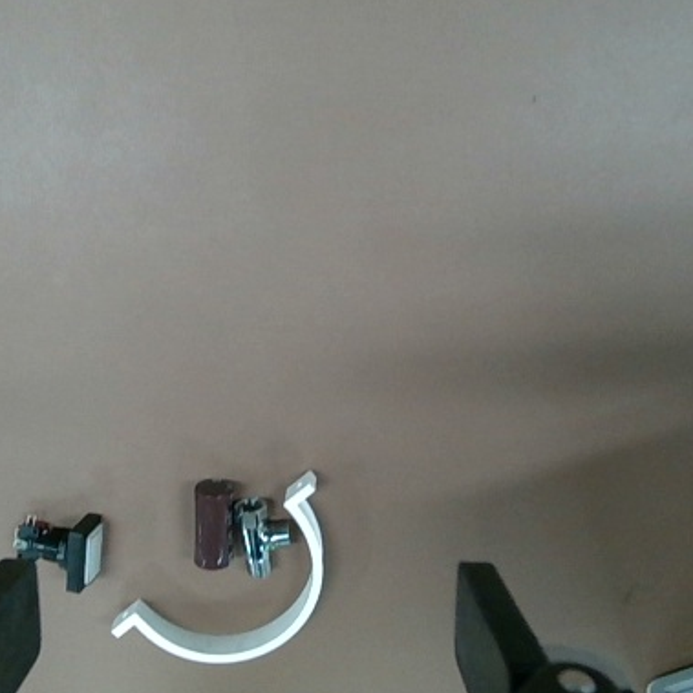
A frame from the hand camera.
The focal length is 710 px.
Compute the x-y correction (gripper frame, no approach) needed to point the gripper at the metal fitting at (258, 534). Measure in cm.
left 1.4 cm; down 11.9 cm
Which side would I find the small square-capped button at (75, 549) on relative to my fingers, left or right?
left
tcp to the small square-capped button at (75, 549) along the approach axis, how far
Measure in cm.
approx. 34.6 cm
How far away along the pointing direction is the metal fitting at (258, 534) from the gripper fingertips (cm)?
approx. 35.5 cm
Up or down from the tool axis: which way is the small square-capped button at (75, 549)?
down
